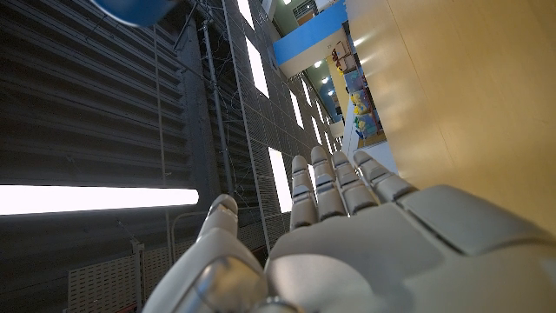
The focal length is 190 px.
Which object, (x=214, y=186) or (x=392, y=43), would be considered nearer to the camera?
(x=392, y=43)

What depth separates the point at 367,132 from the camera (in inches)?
166.93

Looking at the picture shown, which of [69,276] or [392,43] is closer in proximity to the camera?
[392,43]

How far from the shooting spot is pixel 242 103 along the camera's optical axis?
309.7 centimetres

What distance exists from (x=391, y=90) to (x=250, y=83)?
311.8 centimetres

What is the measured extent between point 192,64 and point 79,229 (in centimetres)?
250.3

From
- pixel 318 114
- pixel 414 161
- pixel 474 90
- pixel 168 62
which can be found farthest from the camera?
pixel 318 114

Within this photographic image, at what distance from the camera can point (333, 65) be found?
5149 mm

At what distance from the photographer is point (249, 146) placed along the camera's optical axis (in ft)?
9.73

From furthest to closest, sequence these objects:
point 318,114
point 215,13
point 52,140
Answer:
point 318,114, point 215,13, point 52,140

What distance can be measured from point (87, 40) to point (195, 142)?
1.34 meters

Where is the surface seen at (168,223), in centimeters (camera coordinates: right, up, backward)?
(-100.0, -48.1, -175.0)

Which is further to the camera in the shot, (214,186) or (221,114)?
(221,114)

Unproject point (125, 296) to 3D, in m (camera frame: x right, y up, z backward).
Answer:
(-1.096, -0.851, -1.375)

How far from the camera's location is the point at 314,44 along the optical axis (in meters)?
5.11

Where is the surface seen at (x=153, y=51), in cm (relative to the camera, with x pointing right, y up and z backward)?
(-165.9, 138.8, -254.2)

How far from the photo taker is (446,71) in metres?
0.32

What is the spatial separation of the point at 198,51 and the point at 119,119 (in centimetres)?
183.2

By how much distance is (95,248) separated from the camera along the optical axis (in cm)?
137.2

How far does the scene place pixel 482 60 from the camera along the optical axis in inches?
9.13

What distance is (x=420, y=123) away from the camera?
0.52 meters

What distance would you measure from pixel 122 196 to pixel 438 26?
5.898ft

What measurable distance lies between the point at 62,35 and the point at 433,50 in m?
2.78
